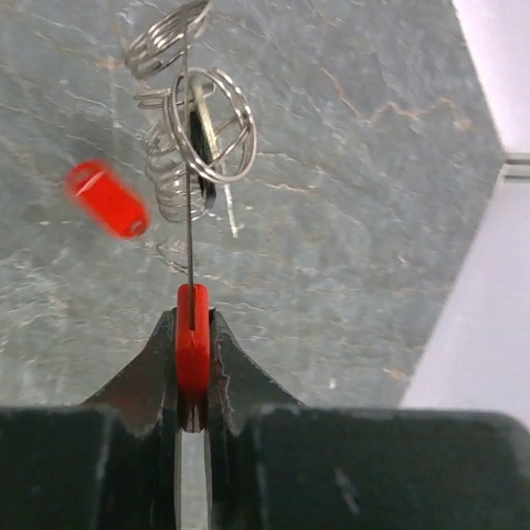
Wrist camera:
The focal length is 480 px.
the red-headed key at pixel (96,187) overall length - 5 centimeters
distance from camera to the red-headed key at pixel (96,187) - 25 centimeters
